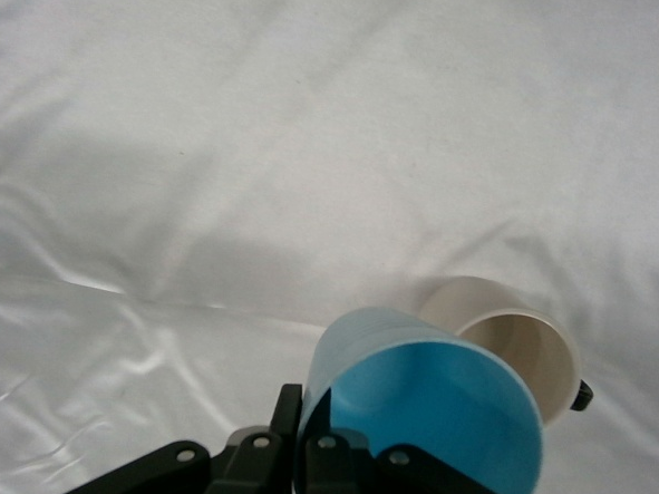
- Give the depth of the blue cup at (418, 415) relative to the camera.
- 198 mm
- Give the depth of the mug at (519, 344) relative to the camera.
- 324 mm
- Give the depth of pixel (391, 254) relative to the camera.
- 340 mm
- Give the depth of pixel (493, 472) relative to the camera.
- 150 mm
- Give the depth of pixel (280, 35) relative to the camera.
- 311 mm
